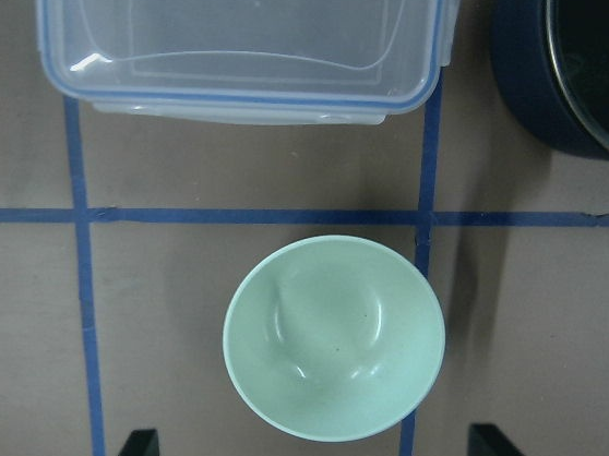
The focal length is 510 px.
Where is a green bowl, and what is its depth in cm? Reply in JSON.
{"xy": [334, 335], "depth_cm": 36.1}
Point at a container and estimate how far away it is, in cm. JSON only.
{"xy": [239, 47], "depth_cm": 32.1}
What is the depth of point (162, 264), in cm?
35.9
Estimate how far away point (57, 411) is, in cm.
38.9
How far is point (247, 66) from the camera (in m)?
0.323
